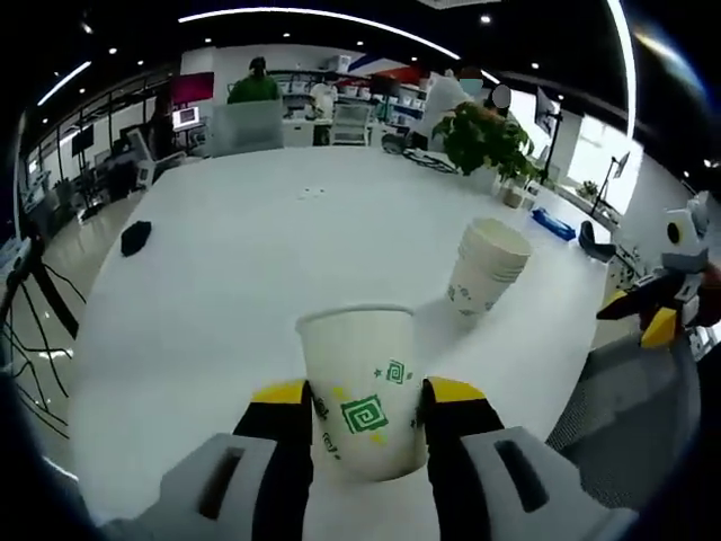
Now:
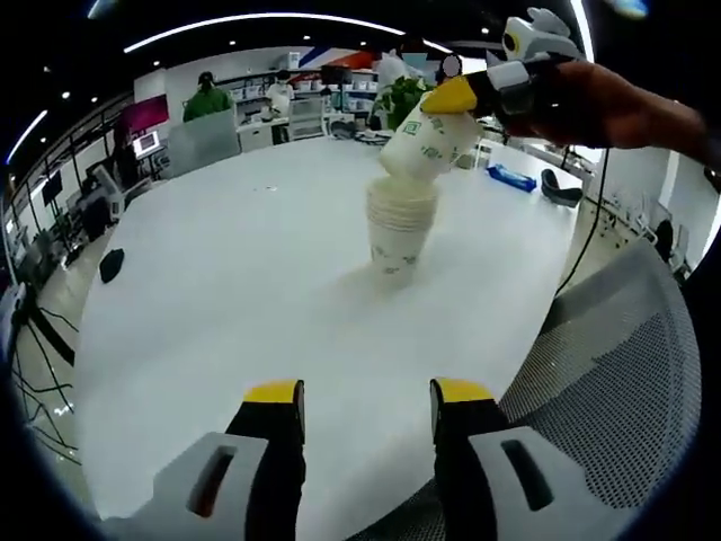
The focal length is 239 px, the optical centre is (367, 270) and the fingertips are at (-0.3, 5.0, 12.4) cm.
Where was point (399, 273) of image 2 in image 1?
[474, 316]
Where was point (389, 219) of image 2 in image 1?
[486, 264]
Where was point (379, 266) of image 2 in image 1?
[458, 306]
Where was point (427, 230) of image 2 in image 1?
[513, 282]
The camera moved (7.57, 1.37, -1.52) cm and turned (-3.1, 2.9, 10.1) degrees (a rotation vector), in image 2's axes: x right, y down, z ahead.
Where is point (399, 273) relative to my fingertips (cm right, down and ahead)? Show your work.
In image 1: (474, 316)
Lens distortion: too large to triangulate
Estimated depth ≈ 26.9 cm
Right of the camera = (x − centre x) × depth / focal length = (399 − 367) × 26.9 / 239 = 3.6 cm
Down from the camera = (y − centre y) × depth / focal length = (273 − 270) × 26.9 / 239 = 0.3 cm
Offset = (right, down, depth) − fingertips = (3.6, 0.3, 26.9) − (-0.3, 5.0, 12.4) = (3.9, -4.7, 14.5) cm
Between the fingers? no
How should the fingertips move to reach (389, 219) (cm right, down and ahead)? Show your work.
In image 1: (486, 264)
Lens distortion: too large to triangulate
Estimated depth ≈ 21.9 cm
Right of the camera = (x − centre x) × depth / focal length = (389 − 367) × 21.9 / 239 = 2.0 cm
Down from the camera = (y − centre y) × depth / focal length = (219 − 270) × 21.9 / 239 = -4.7 cm
Offset = (right, down, depth) − fingertips = (2.0, -4.7, 21.9) − (-0.3, 5.0, 12.4) = (2.3, -9.7, 9.5) cm
Between the fingers? no
